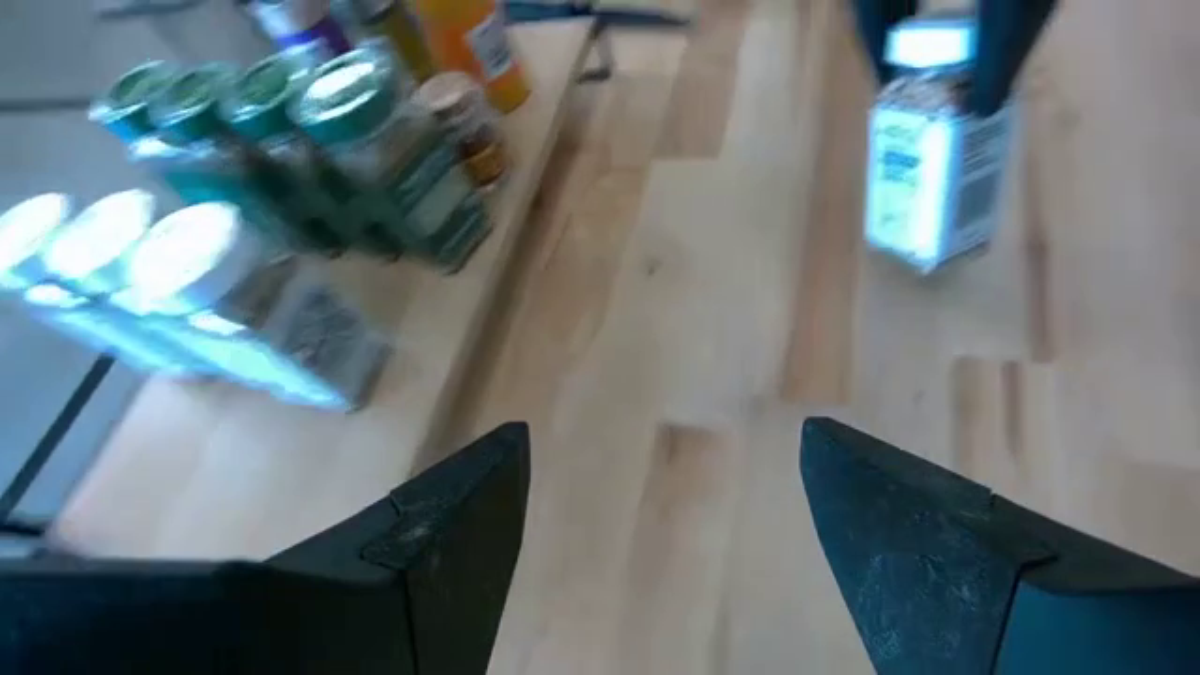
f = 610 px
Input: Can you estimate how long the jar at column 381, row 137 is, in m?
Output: around 0.108 metres
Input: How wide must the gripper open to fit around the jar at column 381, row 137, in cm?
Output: around 4.5 centimetres
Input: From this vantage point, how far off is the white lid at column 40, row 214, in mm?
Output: around 265 millimetres
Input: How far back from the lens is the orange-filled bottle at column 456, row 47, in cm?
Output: around 34.7 centimetres
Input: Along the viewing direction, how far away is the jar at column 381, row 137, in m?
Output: around 0.260 metres
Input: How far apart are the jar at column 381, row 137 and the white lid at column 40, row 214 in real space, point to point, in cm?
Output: around 15.6 centimetres
